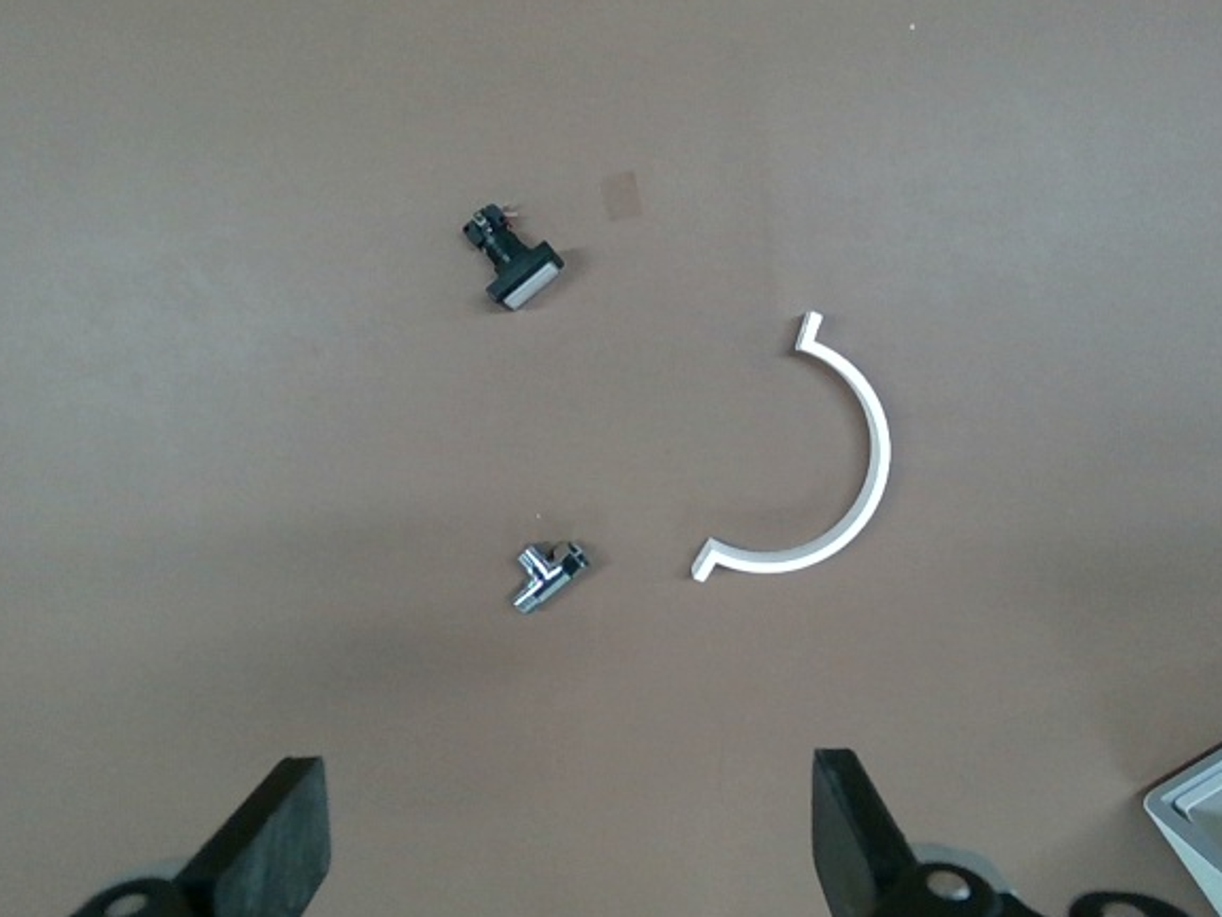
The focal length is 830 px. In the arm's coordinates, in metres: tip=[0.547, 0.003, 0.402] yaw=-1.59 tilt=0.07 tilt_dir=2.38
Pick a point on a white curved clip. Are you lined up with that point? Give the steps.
White curved clip: at (716, 552)
Going straight down, the gripper lands at: (639, 470)
Error right in the picture ≈ 0.050 m
Error up in the picture ≈ -0.054 m
Picture right, in the arm's axes = (cos(yaw), sin(yaw)) = (cos(-1.59), sin(-1.59)) = (-0.019, -1.000)
Picture up, in the arm's axes = (-sin(yaw), cos(yaw)) = (1.000, -0.019)
Move = error right · picture right + error up · picture up = 0.050 · (-0.019, -1.000) + (-0.054) · (1.000, -0.019) = (-0.055, -0.049) m
New position = tip + move = (0.547, 0.003) + (-0.055, -0.049) = (0.492, -0.046) m
Distance to move = √((-0.055)² + (-0.049)²) = 0.074 m
Lined up (within 0.02 m)? 0.074 ≥ 0.02, so no
